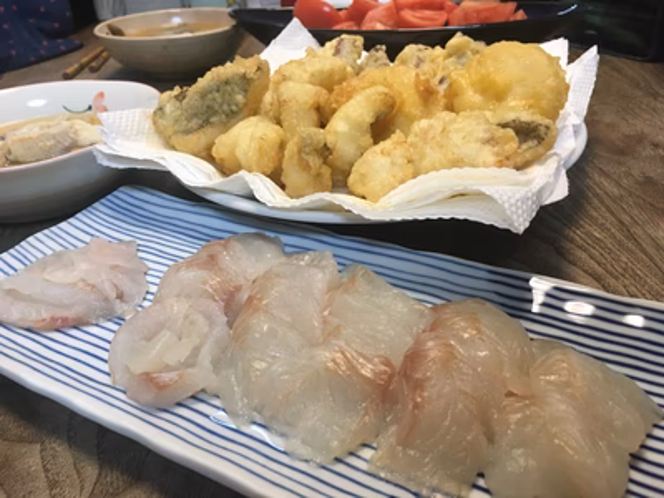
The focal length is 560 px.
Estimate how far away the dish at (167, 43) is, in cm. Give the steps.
Edge pixels: (105, 49), (242, 35)
Real span ~ 13.2 cm
Span in the image = sqrt((242 - 105)**2 + (49 - 35)**2) = 138 px
Depth = focal length * real span / span in the image = 560 * 13.2 / 138 = 53.6 cm
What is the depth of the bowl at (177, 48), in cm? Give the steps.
Edge pixels: (100, 42), (243, 35)
Real span ~ 13.7 cm
Span in the image = sqrt((243 - 100)**2 + (42 - 35)**2) = 143 px
Depth = focal length * real span / span in the image = 560 * 13.7 / 143 = 53.7 cm
